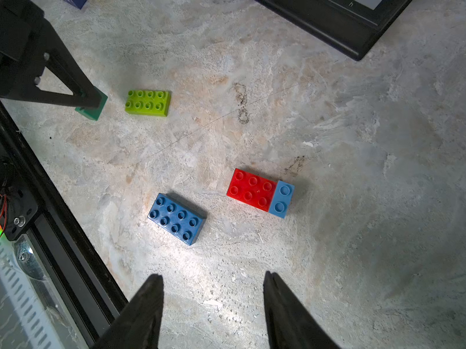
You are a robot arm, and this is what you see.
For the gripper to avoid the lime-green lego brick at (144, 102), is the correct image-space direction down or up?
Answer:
Down
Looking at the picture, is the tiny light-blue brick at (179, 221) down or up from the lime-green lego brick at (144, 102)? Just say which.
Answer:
Down
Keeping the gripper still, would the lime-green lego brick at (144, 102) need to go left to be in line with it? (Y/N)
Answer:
N
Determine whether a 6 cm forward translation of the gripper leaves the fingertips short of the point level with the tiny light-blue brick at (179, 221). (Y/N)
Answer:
Y
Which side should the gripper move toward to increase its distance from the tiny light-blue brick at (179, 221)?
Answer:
Right
